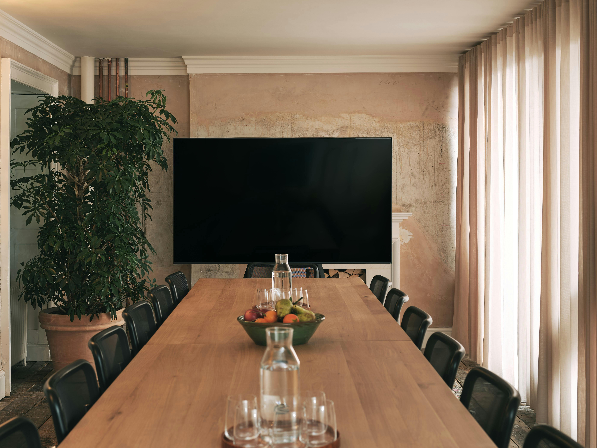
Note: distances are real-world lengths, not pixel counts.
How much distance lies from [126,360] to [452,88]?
4283mm

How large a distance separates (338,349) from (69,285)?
8.75 ft

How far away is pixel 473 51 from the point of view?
5.20 meters

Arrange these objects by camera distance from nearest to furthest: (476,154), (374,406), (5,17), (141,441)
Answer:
(141,441) → (374,406) → (5,17) → (476,154)

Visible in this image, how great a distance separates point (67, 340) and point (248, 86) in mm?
2785

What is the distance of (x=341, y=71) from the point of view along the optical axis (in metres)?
5.61

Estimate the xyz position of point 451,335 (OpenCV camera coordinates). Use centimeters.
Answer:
(144, 105, 567)

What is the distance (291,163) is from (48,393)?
13.1ft

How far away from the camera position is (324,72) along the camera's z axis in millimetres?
5614

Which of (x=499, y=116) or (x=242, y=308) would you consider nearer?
(x=242, y=308)

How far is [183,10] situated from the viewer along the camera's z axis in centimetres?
406

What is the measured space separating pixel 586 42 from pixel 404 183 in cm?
257

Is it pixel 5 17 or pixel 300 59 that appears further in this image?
pixel 300 59

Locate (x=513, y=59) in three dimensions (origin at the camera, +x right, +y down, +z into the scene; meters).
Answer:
(1.59, -1.22, 4.44)

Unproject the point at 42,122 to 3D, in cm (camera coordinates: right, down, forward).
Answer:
(-192, -76, 437)

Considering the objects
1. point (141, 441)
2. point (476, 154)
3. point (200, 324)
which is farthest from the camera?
point (476, 154)

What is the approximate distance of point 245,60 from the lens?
5539 millimetres

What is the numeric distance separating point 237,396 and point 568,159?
2771 millimetres

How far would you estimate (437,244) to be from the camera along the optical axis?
5.73 meters

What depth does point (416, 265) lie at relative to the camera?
5744 mm

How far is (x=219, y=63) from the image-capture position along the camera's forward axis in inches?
218

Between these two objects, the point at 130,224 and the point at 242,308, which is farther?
the point at 130,224

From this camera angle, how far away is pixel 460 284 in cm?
543
